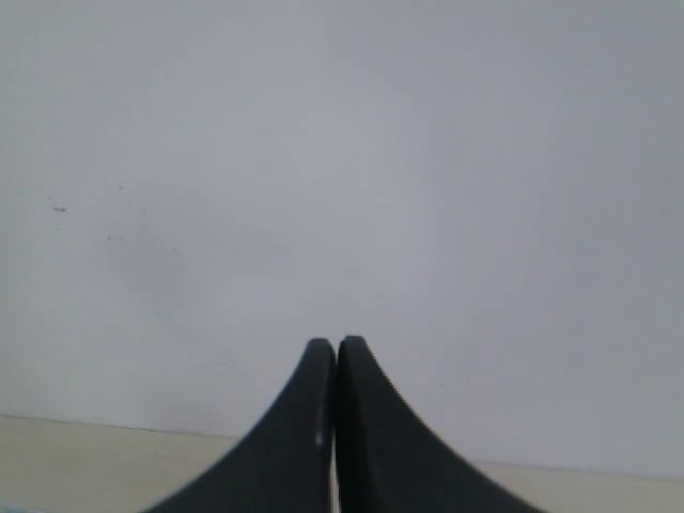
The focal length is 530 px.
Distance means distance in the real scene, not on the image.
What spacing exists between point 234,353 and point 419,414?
24.9 cm

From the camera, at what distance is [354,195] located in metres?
0.608

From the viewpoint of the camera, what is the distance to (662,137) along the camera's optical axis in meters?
0.534

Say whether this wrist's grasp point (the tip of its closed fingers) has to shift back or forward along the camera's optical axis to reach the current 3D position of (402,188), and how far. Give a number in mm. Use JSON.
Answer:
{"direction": "forward", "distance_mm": 475}

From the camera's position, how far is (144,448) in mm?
713

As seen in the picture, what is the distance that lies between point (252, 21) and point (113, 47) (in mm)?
175

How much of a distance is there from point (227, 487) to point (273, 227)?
1.901 feet

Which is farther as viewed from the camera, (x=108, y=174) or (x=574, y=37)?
(x=108, y=174)

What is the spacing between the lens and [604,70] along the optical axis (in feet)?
1.742

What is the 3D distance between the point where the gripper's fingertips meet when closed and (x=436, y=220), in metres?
0.491

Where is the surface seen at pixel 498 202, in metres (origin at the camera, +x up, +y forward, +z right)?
(0.035, 0.579, 0.174)

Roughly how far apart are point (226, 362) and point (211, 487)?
26.04 inches

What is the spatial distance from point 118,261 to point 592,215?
1.884ft

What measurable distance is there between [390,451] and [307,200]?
1.821 ft

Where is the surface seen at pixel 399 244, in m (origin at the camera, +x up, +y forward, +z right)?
(-0.011, 0.611, 0.069)

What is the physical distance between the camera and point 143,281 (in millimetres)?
689

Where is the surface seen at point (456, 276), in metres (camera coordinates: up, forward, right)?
(-0.048, 0.606, 0.134)

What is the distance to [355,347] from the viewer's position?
11.0cm

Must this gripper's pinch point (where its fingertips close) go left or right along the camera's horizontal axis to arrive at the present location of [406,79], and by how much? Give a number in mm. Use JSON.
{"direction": "right", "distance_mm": 72}

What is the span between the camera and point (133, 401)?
2.428ft

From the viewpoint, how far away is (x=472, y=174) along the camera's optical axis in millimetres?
577

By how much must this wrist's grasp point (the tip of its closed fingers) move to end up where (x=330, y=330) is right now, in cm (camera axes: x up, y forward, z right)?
(-8.8, 53.5, -1.1)

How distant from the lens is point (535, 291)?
593 millimetres

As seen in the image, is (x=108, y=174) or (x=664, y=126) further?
(x=108, y=174)
